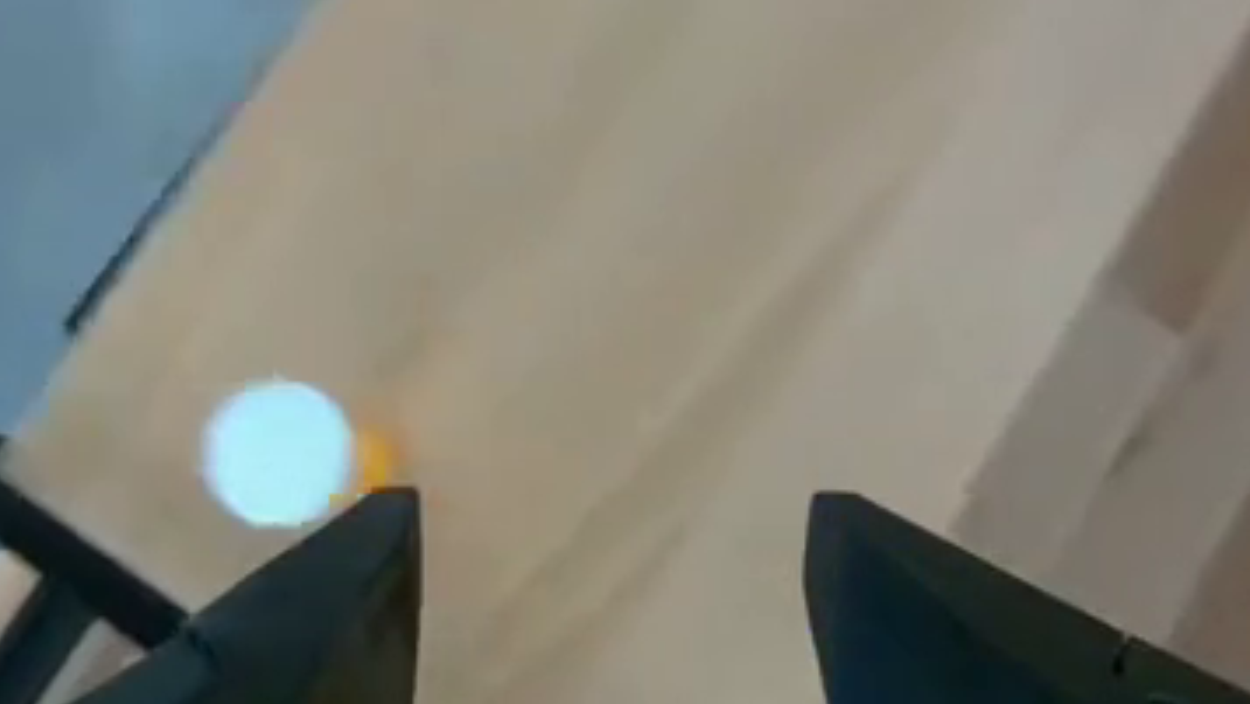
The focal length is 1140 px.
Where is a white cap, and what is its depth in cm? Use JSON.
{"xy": [281, 439], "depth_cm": 20.6}
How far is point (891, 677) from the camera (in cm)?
8.8
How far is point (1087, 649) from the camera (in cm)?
7.3
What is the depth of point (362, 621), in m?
0.077
